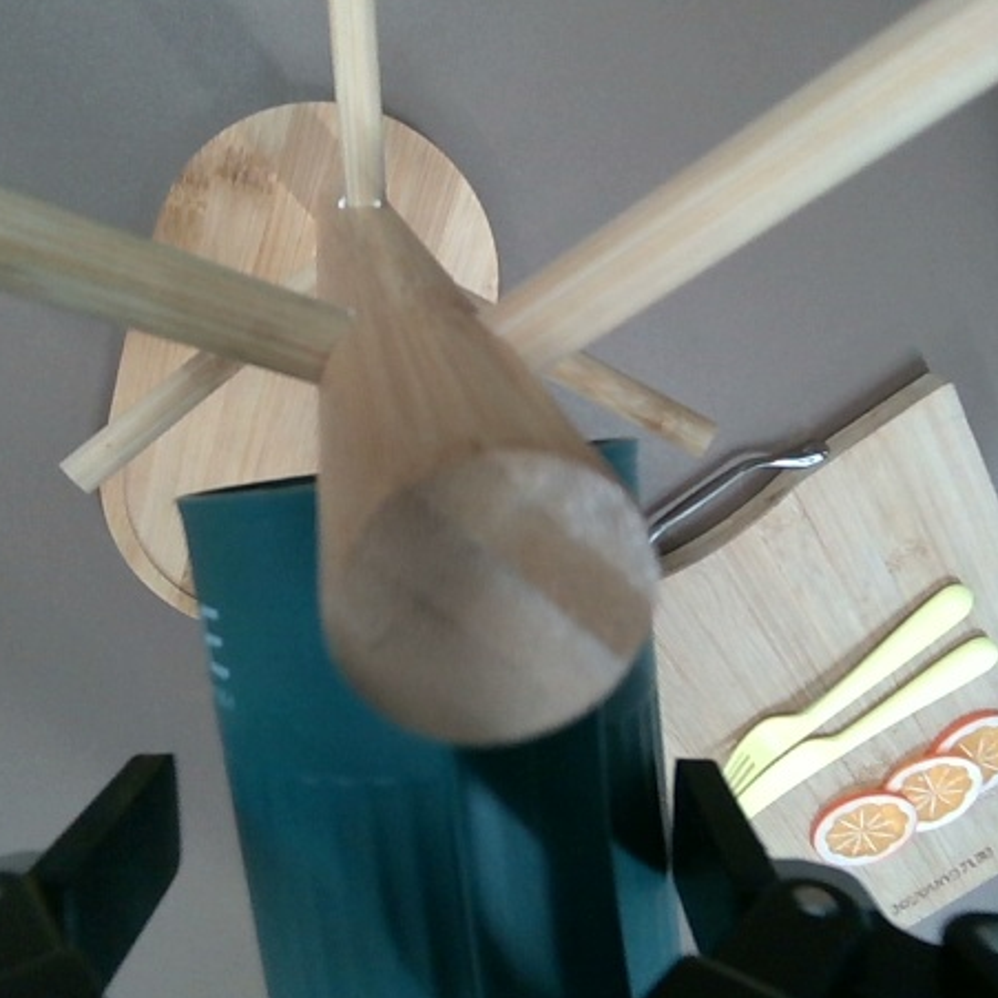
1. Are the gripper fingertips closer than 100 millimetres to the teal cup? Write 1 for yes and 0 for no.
1
